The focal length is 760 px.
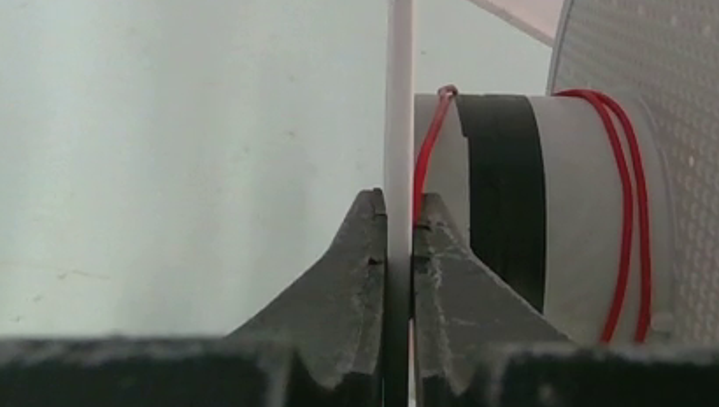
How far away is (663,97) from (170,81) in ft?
1.485

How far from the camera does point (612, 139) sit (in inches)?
6.93

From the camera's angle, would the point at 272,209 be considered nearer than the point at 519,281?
No

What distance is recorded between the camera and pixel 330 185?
634mm

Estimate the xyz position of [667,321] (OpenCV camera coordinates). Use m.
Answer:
(0.069, 0.026, 0.168)

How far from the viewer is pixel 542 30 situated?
0.947m

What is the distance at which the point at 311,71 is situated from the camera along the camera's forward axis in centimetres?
66.0

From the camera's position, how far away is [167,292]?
514mm

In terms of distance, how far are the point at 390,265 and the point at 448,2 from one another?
766 millimetres

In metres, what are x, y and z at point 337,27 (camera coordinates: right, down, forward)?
(-0.020, -0.166, 0.699)

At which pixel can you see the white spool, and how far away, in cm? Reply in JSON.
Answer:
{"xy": [698, 118], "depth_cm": 15.2}

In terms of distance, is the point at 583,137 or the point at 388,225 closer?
the point at 388,225

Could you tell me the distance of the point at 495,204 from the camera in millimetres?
172

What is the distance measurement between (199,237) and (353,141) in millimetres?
183

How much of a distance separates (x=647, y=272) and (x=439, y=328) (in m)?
0.102

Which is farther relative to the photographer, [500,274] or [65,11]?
[65,11]

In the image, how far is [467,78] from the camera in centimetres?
80.6

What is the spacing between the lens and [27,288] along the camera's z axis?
46.0 cm
